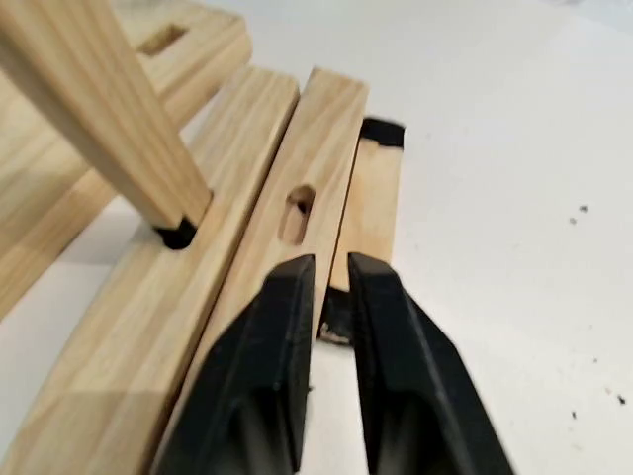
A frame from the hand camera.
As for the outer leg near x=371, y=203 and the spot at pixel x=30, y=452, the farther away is the outer leg near x=371, y=203.
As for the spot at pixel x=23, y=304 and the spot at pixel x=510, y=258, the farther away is the spot at pixel x=510, y=258.
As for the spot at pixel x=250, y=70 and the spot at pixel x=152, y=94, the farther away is the spot at pixel x=250, y=70.
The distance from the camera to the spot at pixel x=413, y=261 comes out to fourteen centimetres.
